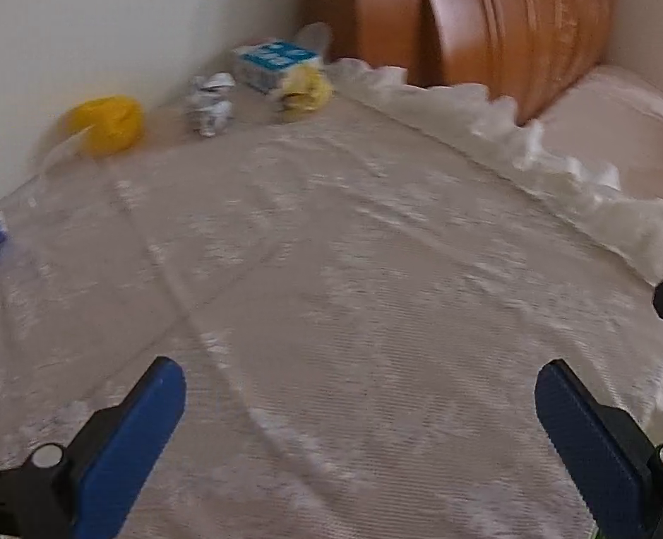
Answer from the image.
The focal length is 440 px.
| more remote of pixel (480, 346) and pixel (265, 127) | Pixel (265, 127) |
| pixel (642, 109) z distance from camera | 113 cm |
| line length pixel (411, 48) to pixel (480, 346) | 47 cm |
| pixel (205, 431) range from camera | 24 cm |
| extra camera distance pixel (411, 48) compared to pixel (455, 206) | 21 cm |
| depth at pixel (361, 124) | 44 cm |
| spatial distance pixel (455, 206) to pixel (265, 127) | 21 cm |
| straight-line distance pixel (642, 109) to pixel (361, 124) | 129 cm |
